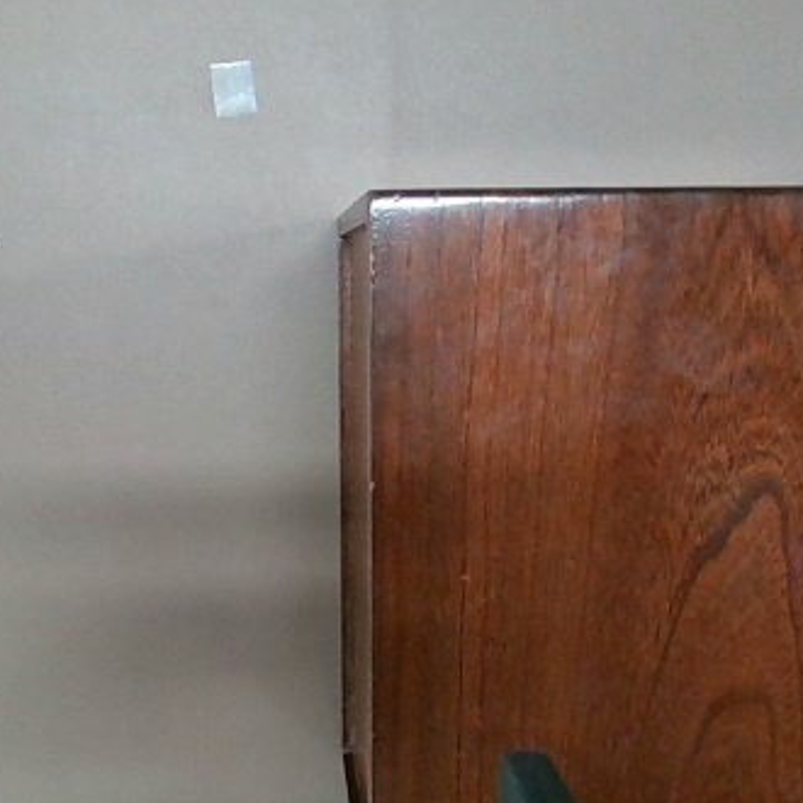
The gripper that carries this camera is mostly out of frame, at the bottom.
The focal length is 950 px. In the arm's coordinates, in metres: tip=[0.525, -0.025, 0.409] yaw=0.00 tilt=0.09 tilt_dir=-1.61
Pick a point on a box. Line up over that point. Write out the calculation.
Box: pixel (689, 551)
Going straight down, the gripper lands at: (268, 397)
Gap right in the image ≈ 0.172 m
Gap up in the image ≈ -0.032 m
Image right, in the arm's axes = (cos(yaw), sin(yaw)) = (cos(0.00), sin(0.00)) = (1.000, 0.000)
Image up, in the arm's axes = (-sin(yaw), cos(yaw)) = (0.000, 1.000)
Move = gap right · image right + gap up · image up = 0.172 · (1.000, 0.000) + (-0.032) · (0.000, 1.000) = (0.172, -0.032) m
Goal = tip + move = (0.525, -0.025) + (0.172, -0.032) = (0.697, -0.057) m
Length of the move = √(0.172² + (-0.032)²) = 0.175 m
Lined up already (within 0.02 m)? 0.175 ≥ 0.02, so no
